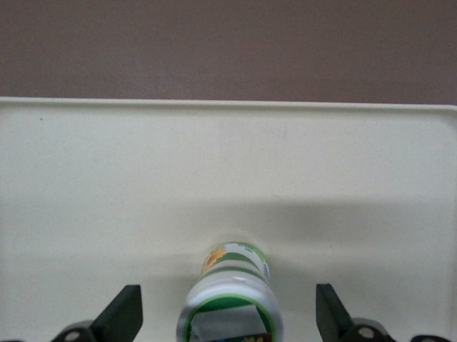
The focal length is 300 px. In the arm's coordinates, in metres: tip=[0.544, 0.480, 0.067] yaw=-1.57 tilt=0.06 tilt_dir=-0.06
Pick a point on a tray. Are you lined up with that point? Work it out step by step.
Tray: at (358, 197)
Where the gripper would land: (230, 286)
Offset right in the picture ~ 0.094 m
Offset up in the picture ~ 0.036 m
Picture right, in the arm's axes = (cos(yaw), sin(yaw)) = (cos(-1.57), sin(-1.57)) = (0.001, -1.000)
Picture up, in the arm's axes = (-sin(yaw), cos(yaw)) = (1.000, 0.001)
Move = offset right * picture right + offset up * picture up = 0.094 * (0.001, -1.000) + 0.036 * (1.000, 0.001) = (0.036, -0.094) m
Target = tip + move = (0.544, 0.480) + (0.036, -0.094) = (0.580, 0.386) m
Length of the move = sqrt(0.036**2 + (-0.094)**2) = 0.101 m
Lined up (within 0.02 m)? 0.101 >= 0.02, so no
